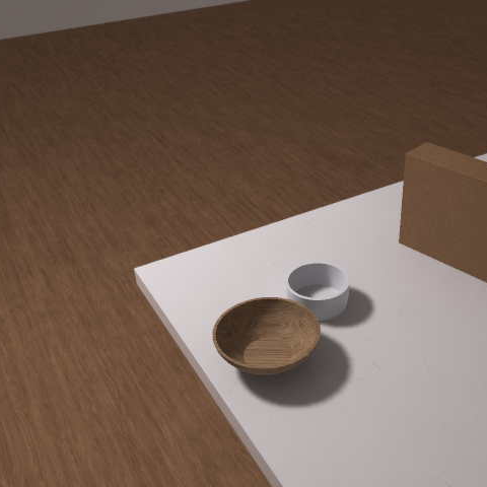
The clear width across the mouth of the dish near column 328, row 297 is 7.3 cm.
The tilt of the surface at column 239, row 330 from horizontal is 45°.
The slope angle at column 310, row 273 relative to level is 86°.
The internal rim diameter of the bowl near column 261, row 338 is 11.4 cm.
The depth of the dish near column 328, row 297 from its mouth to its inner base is 3.3 cm.
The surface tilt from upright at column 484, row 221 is 0°.
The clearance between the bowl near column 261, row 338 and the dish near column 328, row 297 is 1.6 cm.
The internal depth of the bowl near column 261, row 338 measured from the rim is 3.5 cm.
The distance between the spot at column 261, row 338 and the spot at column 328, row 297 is 9.4 cm.
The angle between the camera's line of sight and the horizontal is 33°.
